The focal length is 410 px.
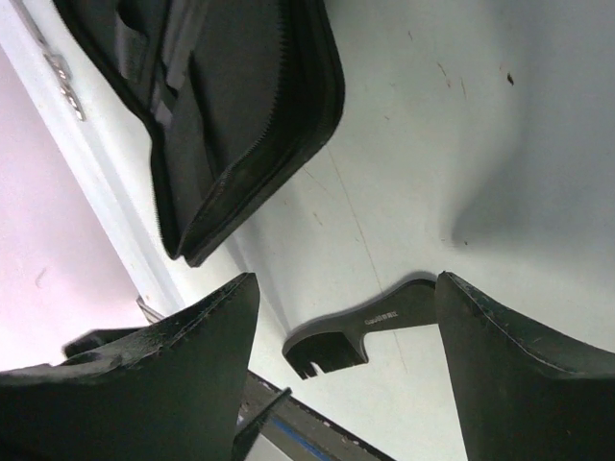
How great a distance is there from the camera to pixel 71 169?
77.6cm

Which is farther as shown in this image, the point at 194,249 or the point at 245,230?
the point at 245,230

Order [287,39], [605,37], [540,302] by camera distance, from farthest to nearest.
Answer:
1. [540,302]
2. [287,39]
3. [605,37]

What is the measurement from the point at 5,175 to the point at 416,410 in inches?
30.50

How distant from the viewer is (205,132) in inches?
8.11

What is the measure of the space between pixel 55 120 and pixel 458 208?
657mm

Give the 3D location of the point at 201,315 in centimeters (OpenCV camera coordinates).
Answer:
(-2.5, 2.0, 10.1)

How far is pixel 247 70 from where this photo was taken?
0.150m

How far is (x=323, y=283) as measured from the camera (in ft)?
0.781

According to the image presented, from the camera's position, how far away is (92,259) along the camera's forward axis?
31.64 inches

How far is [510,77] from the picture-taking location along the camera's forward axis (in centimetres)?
10.6

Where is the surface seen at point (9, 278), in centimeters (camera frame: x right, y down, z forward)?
(-49.5, 8.0, 73.7)

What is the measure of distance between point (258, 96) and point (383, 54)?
44 millimetres

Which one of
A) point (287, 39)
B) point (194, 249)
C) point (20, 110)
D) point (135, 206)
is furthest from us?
point (20, 110)

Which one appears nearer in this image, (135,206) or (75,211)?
(135,206)

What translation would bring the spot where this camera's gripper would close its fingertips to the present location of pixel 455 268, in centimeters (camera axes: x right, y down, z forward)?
(4.2, -0.3, 0.4)

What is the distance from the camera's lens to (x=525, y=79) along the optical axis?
103mm

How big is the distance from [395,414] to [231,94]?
0.202 metres

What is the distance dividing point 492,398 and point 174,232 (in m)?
0.244

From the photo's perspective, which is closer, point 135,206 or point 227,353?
point 227,353

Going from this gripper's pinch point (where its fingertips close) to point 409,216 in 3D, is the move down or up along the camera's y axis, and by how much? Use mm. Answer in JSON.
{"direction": "up", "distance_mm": 23}

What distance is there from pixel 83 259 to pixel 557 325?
0.827 m

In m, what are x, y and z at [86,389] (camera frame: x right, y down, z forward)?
(-0.027, 0.020, 0.054)

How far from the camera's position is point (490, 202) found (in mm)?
128

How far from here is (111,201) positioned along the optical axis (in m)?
0.589

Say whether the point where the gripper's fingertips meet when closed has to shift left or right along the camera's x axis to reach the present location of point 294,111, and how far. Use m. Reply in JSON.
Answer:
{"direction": "left", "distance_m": 0.018}

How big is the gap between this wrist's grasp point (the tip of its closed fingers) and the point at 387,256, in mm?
40
